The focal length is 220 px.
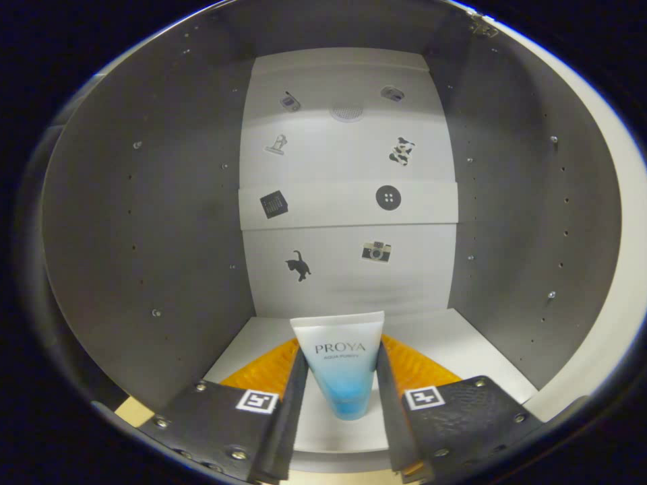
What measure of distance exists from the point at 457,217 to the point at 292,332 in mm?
331

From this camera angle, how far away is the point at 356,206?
32.5 cm

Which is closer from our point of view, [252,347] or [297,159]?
[252,347]

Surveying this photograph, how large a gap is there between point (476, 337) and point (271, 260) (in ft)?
1.094

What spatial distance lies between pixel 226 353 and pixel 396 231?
12.42 inches

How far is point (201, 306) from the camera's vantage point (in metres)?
0.212

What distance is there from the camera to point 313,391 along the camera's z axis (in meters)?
0.172

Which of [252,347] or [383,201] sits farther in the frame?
[383,201]

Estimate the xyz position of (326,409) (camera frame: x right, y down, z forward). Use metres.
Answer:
(-0.002, 0.172, 0.144)

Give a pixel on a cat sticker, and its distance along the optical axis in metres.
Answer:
[298,265], 0.342 metres

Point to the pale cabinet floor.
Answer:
[486, 358]

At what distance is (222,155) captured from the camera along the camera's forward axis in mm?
267

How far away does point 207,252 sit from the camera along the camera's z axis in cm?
24.2

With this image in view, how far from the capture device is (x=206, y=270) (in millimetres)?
235

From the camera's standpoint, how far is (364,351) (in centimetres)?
11.2

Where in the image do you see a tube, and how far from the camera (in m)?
(341, 367), 0.110 m

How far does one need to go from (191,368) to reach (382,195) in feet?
1.183

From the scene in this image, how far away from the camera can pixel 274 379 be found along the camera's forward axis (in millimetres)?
85

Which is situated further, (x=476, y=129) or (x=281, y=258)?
(x=281, y=258)

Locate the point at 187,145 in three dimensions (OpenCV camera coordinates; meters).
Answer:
(-0.152, -0.124, 0.187)
